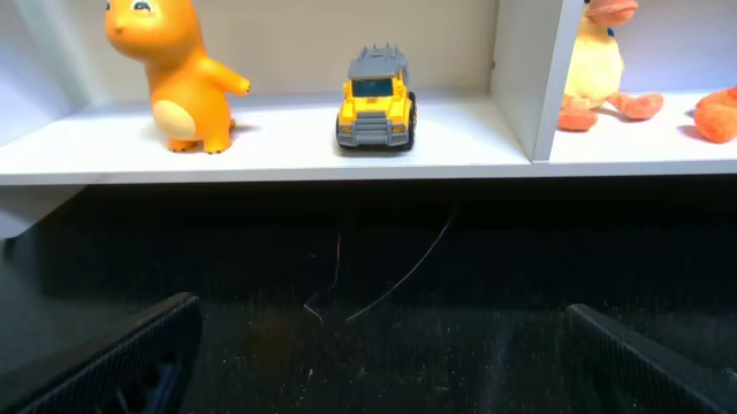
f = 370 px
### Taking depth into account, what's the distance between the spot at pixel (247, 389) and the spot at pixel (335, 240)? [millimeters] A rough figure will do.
Just about 159 mm.

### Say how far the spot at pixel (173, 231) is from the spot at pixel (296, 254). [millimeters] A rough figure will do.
approx 150 mm

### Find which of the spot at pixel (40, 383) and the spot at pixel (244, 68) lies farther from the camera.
Farther: the spot at pixel (244, 68)

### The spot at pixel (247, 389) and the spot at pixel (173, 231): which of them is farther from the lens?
Looks like the spot at pixel (173, 231).

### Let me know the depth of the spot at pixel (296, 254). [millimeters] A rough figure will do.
Its depth is about 355 mm.

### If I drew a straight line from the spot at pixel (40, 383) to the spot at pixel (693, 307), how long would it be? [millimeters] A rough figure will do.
367 mm or so.

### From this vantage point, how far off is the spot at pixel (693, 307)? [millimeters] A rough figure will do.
Its depth is about 272 mm.

